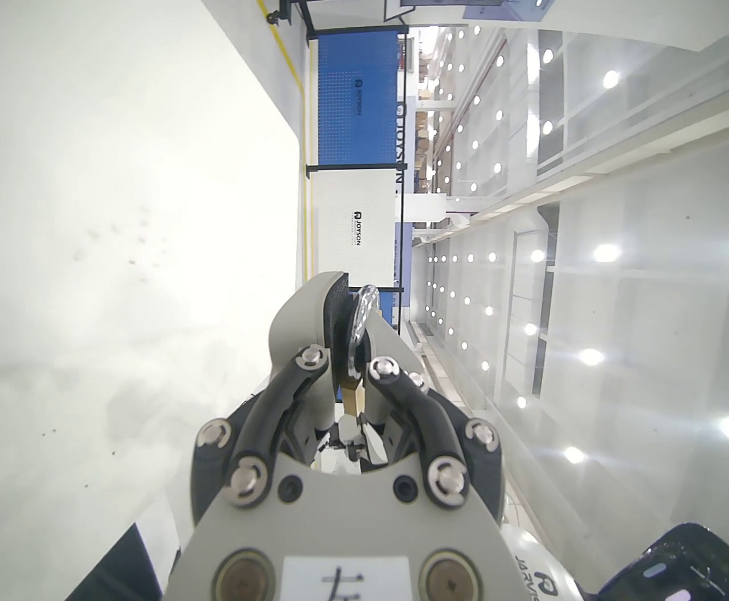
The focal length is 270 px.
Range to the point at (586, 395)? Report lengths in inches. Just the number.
156.6
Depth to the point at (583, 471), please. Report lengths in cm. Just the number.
388.5
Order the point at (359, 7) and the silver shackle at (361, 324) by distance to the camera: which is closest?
silver shackle at (361, 324)
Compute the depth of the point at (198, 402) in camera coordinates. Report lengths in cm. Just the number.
37.9
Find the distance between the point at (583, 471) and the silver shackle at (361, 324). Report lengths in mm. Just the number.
5761
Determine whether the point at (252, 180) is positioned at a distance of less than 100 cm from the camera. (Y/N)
Y
